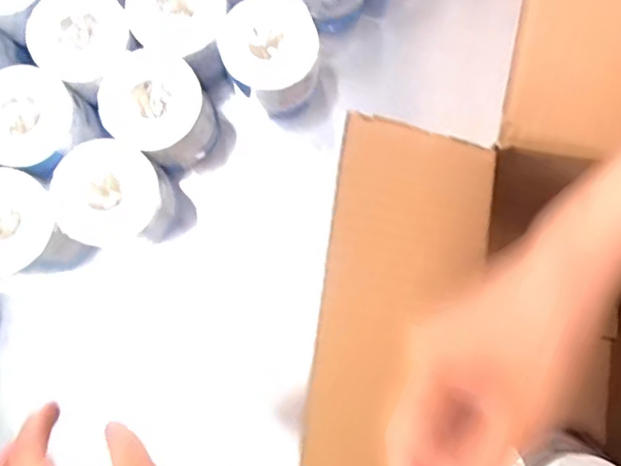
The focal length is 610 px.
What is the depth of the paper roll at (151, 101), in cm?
63.3
